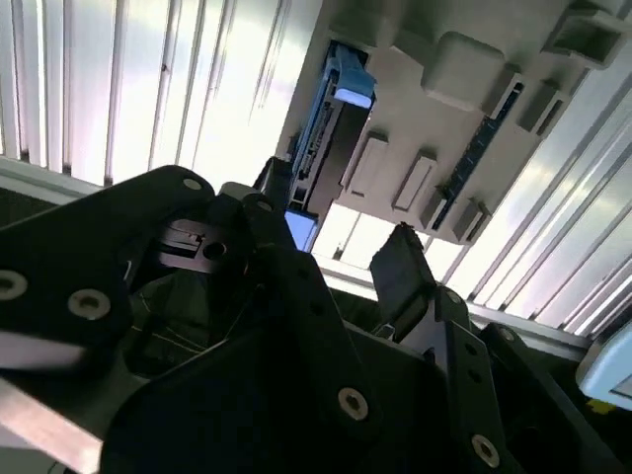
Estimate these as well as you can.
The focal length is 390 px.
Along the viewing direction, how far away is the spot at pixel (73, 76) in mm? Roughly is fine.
about 331 mm
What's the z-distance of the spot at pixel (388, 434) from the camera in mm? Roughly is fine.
about 70 mm
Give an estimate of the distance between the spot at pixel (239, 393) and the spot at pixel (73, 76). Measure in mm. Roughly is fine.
about 367 mm
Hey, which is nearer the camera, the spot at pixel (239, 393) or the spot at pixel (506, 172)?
the spot at pixel (239, 393)
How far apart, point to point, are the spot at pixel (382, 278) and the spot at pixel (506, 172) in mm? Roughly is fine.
about 264 mm
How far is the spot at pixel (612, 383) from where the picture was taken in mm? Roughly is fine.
about 438 mm
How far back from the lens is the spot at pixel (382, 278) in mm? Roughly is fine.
about 144 mm
